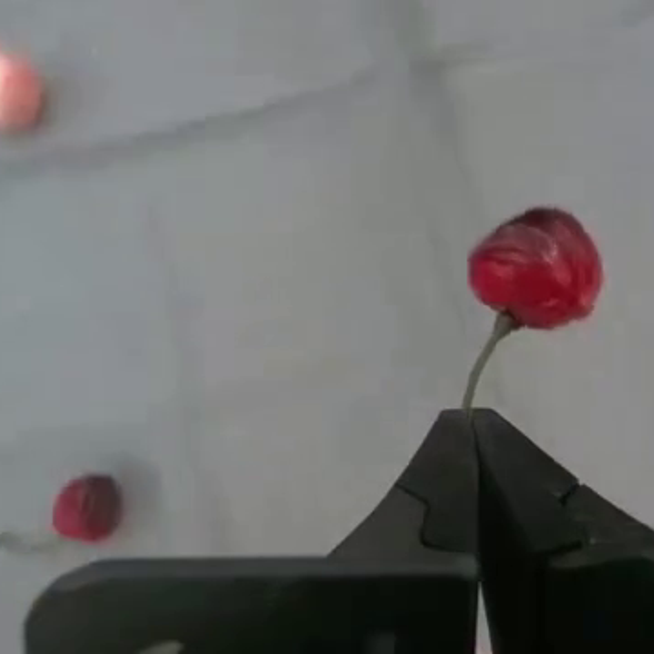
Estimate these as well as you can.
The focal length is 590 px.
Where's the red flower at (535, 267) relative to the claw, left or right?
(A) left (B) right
(B)

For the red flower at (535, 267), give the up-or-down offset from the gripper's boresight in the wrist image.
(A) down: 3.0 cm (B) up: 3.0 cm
(B)

